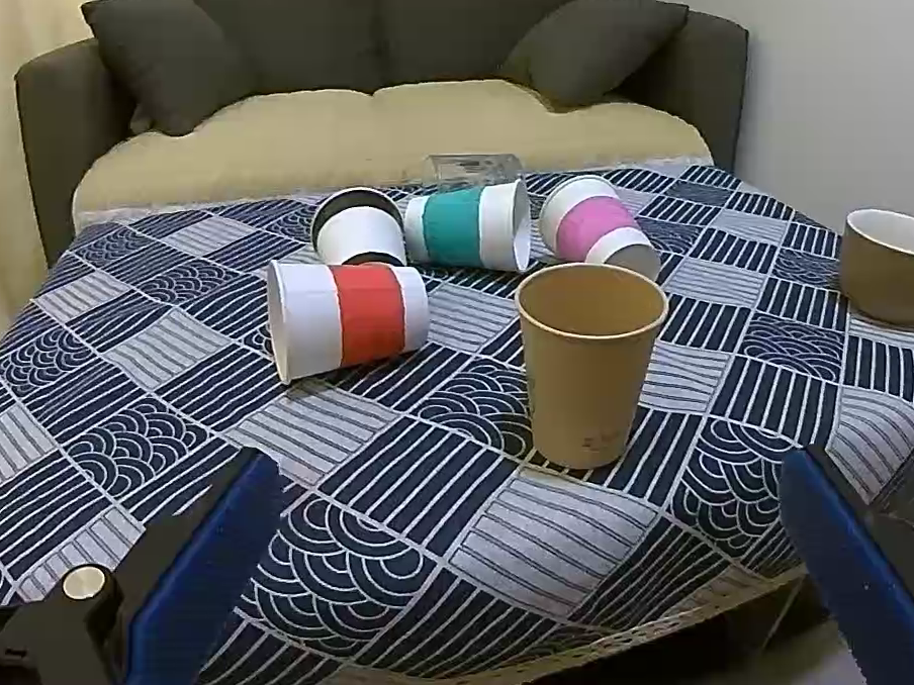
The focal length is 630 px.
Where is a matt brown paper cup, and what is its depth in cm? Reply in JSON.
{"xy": [587, 373], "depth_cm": 27.1}
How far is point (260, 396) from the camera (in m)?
0.35
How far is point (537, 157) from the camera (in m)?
1.01
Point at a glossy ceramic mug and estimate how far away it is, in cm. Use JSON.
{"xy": [900, 265], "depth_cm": 41.0}
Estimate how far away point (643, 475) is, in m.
0.30
